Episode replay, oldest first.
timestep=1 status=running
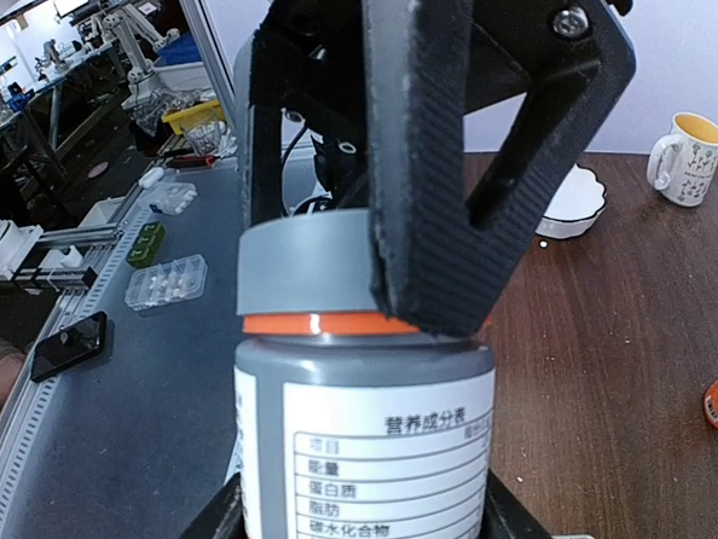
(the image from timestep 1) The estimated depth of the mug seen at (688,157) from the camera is 42.7 centimetres.
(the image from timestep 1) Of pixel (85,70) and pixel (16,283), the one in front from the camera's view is pixel (16,283).
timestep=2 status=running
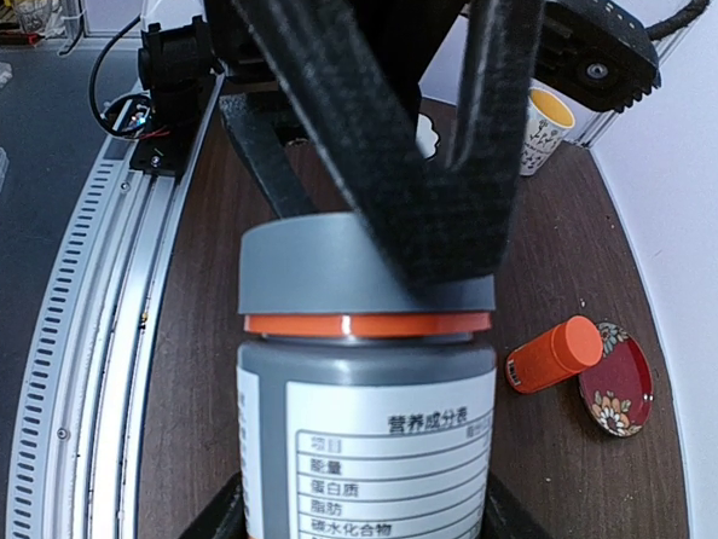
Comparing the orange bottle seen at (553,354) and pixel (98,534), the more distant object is the orange bottle seen at (553,354).
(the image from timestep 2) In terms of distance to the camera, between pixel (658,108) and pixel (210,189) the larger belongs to pixel (658,108).
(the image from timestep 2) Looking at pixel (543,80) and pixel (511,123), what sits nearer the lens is pixel (511,123).
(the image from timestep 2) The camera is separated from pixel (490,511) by 7.1 centimetres.
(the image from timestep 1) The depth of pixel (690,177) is 44.2 centimetres.
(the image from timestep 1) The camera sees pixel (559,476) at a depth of 31.1 centimetres.
